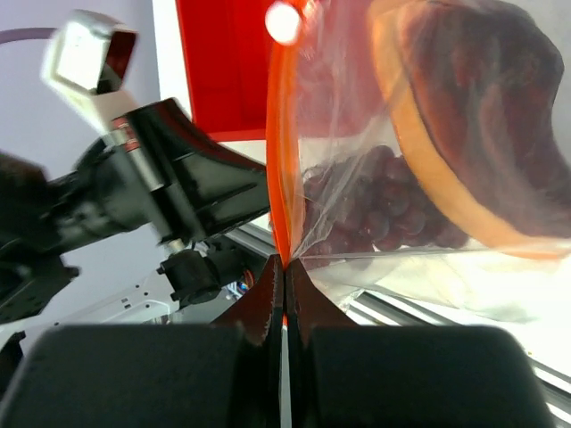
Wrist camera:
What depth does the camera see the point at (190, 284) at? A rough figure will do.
Close to 54 centimetres.

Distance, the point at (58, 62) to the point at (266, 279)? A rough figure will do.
~20 centimetres

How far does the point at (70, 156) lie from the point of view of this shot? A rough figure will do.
Approximately 67 centimetres.

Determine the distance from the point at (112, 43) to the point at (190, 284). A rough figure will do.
Estimated: 39 centimetres.

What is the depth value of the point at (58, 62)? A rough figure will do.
Roughly 21 centimetres from the viewpoint.

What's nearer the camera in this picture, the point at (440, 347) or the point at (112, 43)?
the point at (440, 347)

